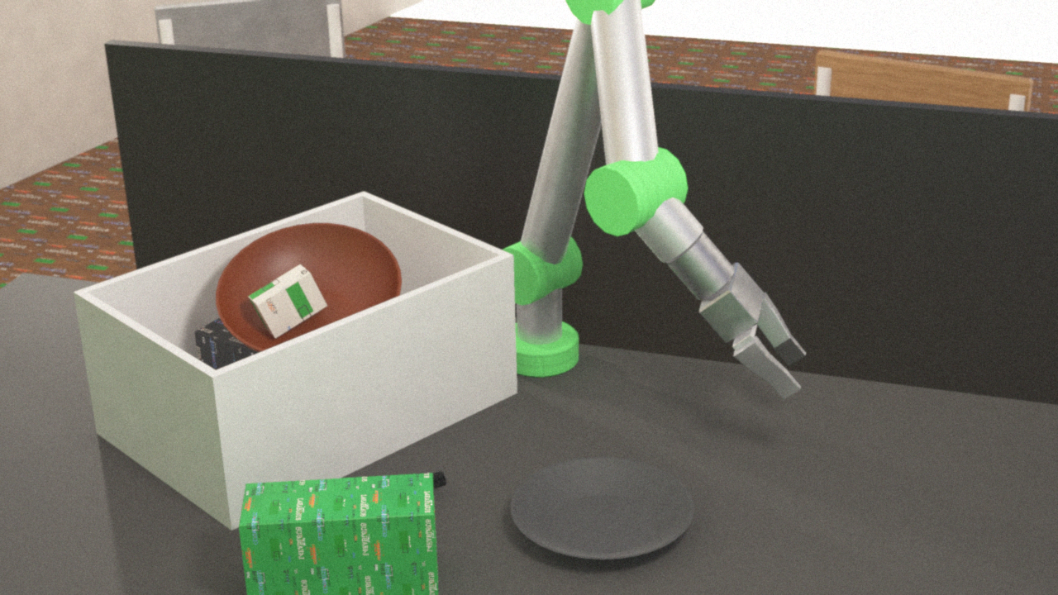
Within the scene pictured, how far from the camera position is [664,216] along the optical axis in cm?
149.3

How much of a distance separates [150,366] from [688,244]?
0.541 metres

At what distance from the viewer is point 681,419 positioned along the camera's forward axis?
1702 millimetres

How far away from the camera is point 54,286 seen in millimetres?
2037

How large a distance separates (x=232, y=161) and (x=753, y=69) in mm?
3775

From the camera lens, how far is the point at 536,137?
2077 mm

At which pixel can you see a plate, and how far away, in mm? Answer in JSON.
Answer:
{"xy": [602, 507], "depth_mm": 1544}

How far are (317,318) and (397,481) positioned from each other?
1.020 ft

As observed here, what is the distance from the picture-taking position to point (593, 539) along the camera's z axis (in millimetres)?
1496

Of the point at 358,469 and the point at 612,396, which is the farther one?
the point at 612,396

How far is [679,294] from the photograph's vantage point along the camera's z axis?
2112 mm

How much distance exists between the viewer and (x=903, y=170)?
1945 millimetres

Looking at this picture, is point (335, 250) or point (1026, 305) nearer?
point (335, 250)

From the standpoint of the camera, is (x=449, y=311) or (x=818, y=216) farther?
(x=818, y=216)

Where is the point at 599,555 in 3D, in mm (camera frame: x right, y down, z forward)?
(66, 241, 1465)

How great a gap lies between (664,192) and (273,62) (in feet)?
2.769

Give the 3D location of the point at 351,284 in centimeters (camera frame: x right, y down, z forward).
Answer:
(-19.3, -1.4, 171.3)

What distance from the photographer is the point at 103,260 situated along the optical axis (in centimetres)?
434.3
